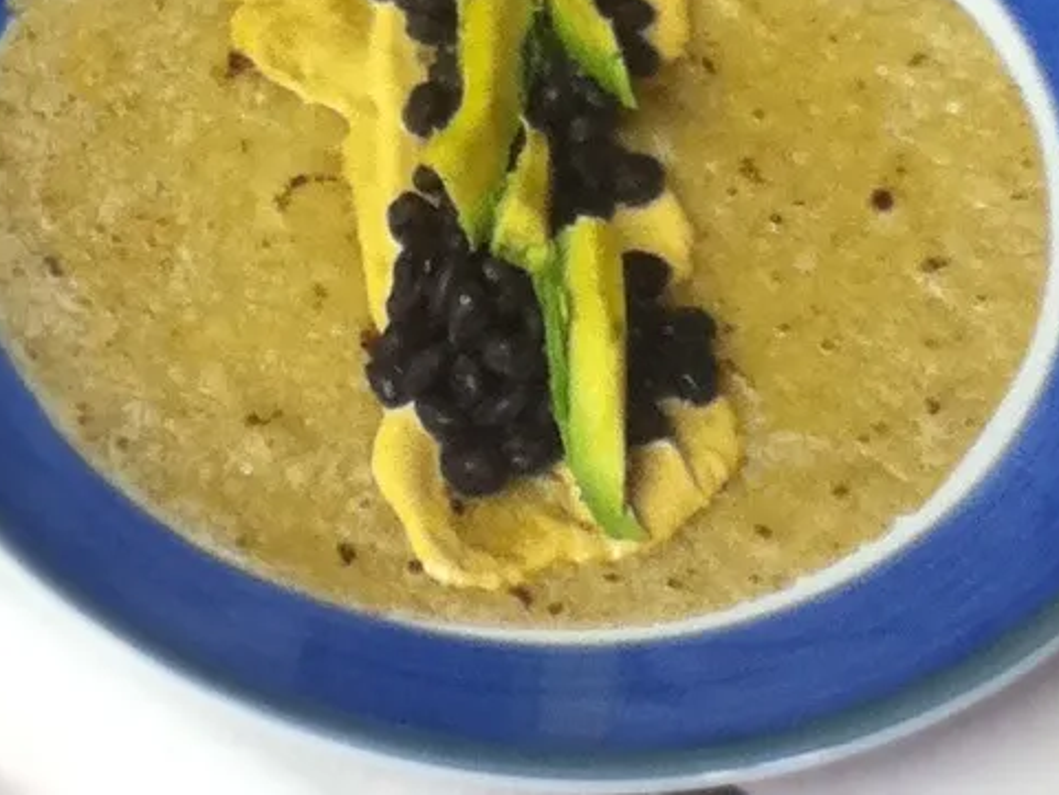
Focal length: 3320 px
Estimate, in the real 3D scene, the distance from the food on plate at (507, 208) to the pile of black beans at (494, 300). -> 0.020 m
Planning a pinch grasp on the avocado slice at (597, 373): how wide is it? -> 0.013 m
